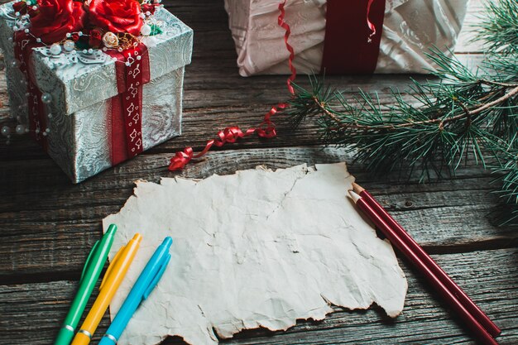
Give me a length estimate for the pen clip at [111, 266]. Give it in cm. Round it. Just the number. 4
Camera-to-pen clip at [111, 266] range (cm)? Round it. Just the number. 69
